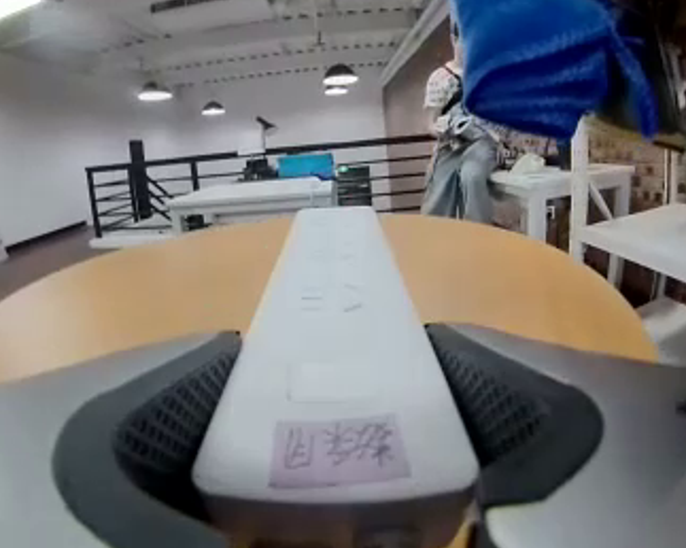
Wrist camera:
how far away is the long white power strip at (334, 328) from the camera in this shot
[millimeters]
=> 104 mm.
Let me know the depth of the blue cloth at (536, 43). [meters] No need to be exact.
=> 0.09 m.
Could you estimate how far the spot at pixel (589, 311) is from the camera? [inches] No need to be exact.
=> 15 in.
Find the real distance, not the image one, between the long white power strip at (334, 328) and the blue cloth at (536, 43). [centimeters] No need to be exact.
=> 13 cm.
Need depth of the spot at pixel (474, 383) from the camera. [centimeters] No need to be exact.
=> 8 cm.
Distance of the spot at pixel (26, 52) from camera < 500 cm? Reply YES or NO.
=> YES.
